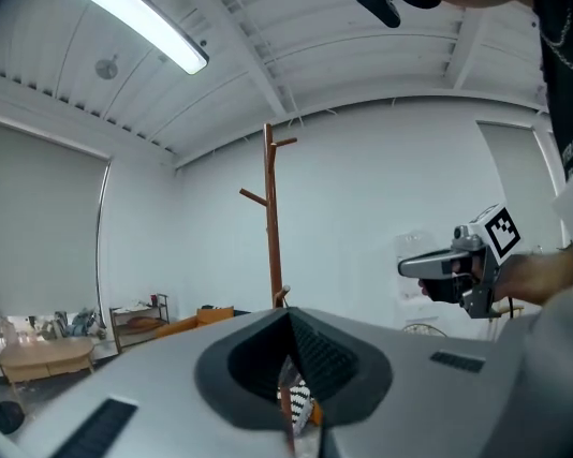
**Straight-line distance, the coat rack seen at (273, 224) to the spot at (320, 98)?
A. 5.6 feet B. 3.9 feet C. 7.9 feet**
A

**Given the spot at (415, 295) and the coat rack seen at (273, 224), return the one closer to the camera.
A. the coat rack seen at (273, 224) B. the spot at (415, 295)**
A

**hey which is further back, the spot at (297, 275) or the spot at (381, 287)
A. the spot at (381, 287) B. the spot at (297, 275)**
B

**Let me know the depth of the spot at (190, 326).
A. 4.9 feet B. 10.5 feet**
A

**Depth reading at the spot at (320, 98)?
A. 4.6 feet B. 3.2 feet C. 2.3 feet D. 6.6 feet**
A

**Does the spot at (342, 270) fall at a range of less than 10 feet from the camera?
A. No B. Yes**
B

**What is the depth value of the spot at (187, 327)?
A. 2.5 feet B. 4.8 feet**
B

